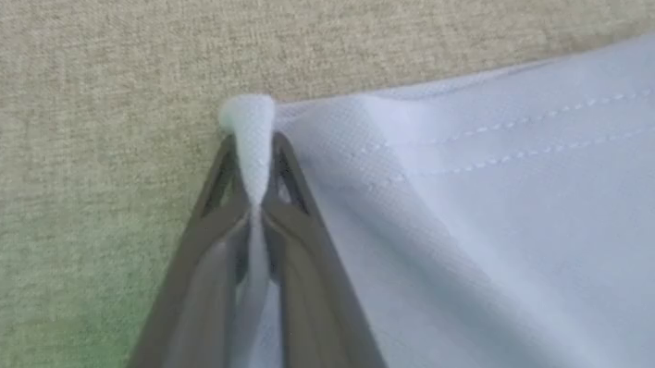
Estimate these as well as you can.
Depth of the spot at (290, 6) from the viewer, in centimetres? About 11.7cm
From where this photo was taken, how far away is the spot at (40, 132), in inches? About 3.9in
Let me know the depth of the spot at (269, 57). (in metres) About 0.114m
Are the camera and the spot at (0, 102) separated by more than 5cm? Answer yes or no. Yes
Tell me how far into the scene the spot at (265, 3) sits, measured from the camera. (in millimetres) About 116mm
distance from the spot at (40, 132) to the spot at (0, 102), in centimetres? About 1.4cm
